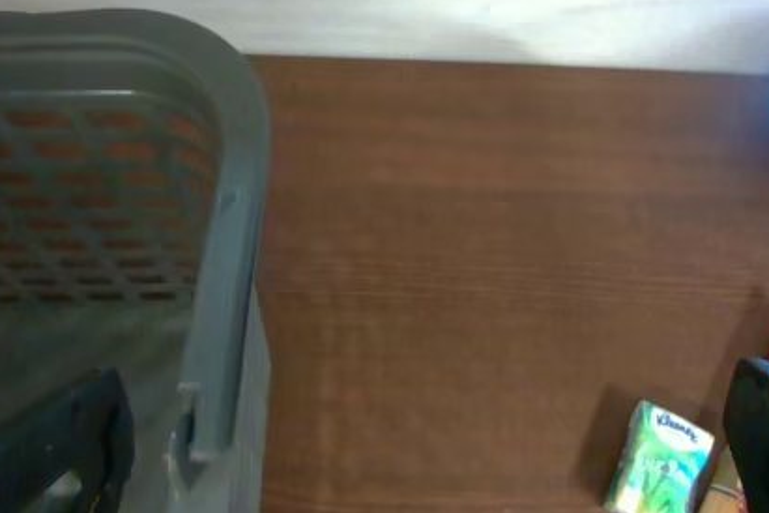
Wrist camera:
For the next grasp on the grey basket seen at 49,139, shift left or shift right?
It's left for the grey basket seen at 49,139.

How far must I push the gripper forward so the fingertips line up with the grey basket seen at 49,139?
About 19.0 cm, forward only.

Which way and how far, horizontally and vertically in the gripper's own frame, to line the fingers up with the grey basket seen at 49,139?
It's 17.8 cm to the left and 3.4 cm down in the gripper's frame.

